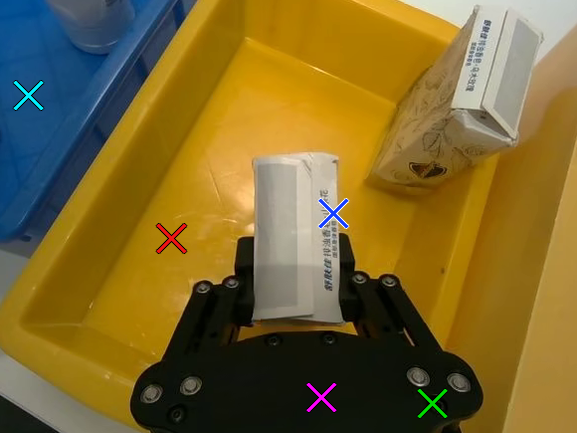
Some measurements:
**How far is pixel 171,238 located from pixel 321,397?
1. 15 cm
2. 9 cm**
1

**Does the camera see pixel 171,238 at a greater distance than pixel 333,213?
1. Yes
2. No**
1

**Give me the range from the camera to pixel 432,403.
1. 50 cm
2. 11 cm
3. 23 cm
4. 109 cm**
2

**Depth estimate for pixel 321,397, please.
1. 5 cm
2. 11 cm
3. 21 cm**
2

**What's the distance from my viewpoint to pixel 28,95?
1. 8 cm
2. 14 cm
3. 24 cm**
3

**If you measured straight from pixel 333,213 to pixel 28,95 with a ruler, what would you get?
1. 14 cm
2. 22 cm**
2

